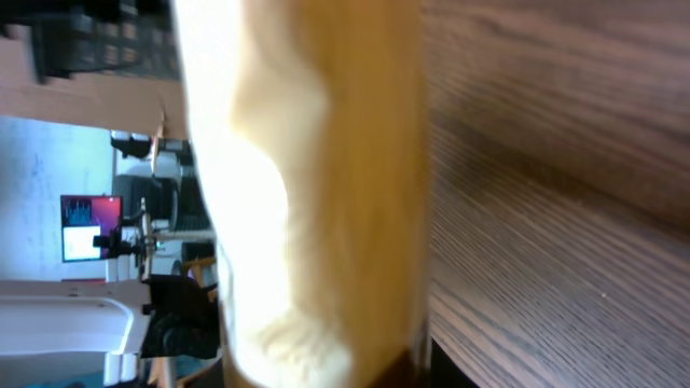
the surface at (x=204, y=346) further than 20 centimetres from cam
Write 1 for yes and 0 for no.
1

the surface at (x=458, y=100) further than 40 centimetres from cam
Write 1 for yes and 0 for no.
0

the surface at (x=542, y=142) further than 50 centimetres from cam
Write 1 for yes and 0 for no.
0

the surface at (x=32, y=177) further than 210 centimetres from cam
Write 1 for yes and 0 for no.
1

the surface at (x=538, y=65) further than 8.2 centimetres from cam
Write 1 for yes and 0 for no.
1

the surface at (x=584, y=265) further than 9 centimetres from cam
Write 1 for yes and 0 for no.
1

